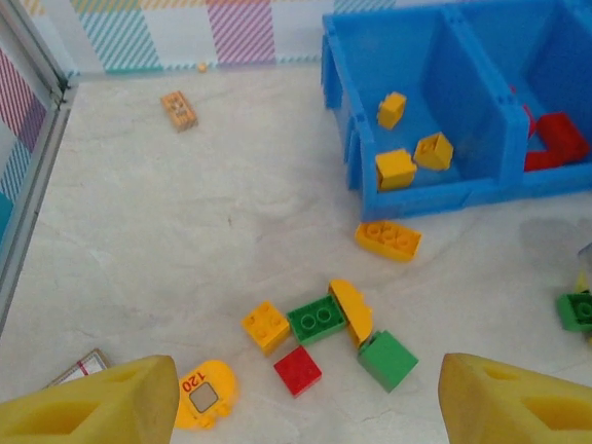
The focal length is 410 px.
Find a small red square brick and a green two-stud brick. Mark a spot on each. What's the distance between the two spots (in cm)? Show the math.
Small red square brick: at (297, 370), depth ~ 35.3 cm
Green two-stud brick: at (384, 358), depth ~ 34.6 cm
Gap in the image plane ~ 7.6 cm
Depth gap = 35.3 - 34.6 = 0.7 cm
Distance = sqrt(gap in the image plane**2 + depth gap**2) = sqrt(7.6**2 + 0.7**2) = 7.6 cm
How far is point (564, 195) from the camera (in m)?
0.470
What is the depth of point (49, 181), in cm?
48.8
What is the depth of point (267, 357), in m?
0.376
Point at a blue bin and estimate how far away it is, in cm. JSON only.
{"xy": [564, 47], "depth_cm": 49.9}
